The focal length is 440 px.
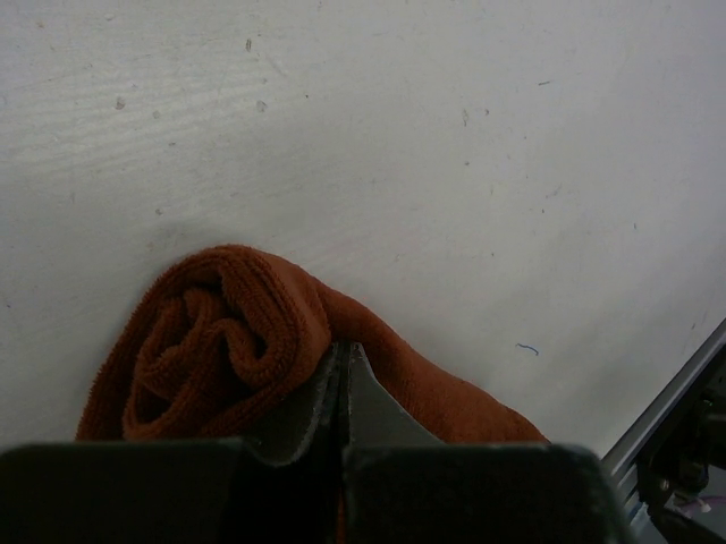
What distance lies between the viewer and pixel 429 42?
18.1 centimetres

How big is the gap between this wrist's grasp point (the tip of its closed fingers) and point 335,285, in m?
0.031

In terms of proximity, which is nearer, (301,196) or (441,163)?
(301,196)

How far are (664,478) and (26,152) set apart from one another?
48.7 centimetres

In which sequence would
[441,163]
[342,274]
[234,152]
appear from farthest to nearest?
[441,163]
[342,274]
[234,152]

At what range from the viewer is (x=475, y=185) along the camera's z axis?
0.208 metres

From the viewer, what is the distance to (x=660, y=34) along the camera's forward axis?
294 mm

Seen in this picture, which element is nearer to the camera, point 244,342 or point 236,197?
point 244,342

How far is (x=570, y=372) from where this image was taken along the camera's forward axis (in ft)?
0.937

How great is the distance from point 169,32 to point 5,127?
5.0cm

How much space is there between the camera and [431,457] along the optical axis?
0.033 metres

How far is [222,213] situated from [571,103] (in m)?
0.204

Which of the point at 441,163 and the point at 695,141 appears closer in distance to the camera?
the point at 441,163

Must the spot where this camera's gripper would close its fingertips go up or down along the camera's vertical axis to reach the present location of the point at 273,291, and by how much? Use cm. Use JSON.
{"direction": "up", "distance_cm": 2.0}

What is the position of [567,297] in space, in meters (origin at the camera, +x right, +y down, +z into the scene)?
(0.121, 0.013, 0.271)

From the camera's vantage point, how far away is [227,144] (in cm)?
14.0

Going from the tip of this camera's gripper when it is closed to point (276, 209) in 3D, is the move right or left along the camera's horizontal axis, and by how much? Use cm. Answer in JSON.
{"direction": "left", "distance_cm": 2.4}

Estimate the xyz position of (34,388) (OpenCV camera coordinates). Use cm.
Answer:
(-9.1, 3.1, 11.9)

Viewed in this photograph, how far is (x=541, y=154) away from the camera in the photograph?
23.5 centimetres

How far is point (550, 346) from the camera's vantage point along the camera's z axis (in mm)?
267

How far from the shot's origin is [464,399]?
0.589 ft

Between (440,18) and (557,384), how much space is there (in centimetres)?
21.9

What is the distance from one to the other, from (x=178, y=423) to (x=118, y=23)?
4.28 inches

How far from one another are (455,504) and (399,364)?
12.9 cm

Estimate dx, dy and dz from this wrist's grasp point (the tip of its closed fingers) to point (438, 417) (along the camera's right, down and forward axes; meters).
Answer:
(0.033, 0.028, 0.015)

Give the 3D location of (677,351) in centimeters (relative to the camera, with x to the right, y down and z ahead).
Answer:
(27.7, 6.9, 39.4)

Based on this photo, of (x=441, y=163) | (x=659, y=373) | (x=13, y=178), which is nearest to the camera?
(x=13, y=178)
